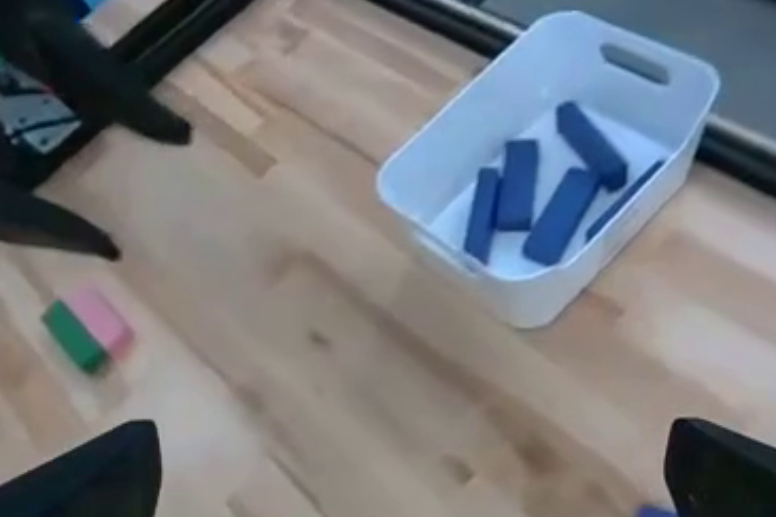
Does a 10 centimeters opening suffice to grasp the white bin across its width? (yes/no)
no

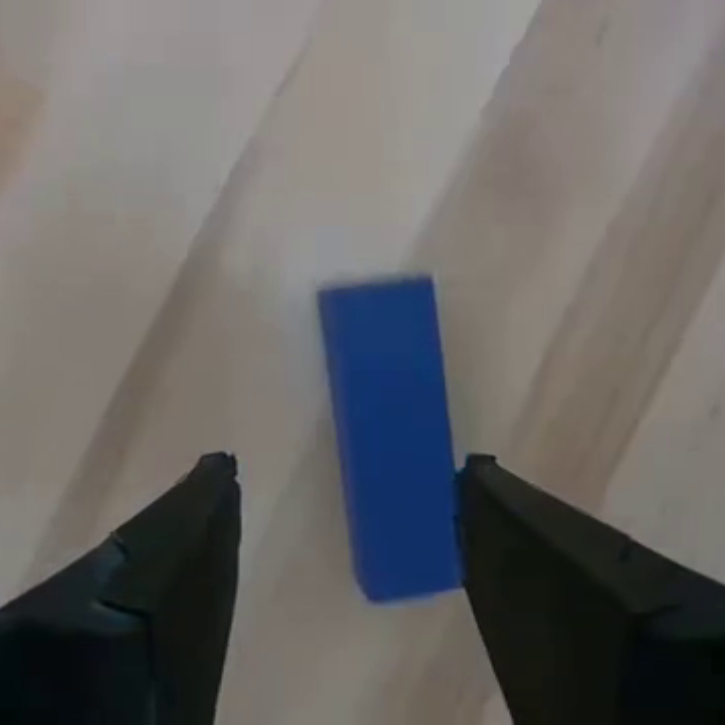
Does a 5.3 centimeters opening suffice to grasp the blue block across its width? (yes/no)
yes

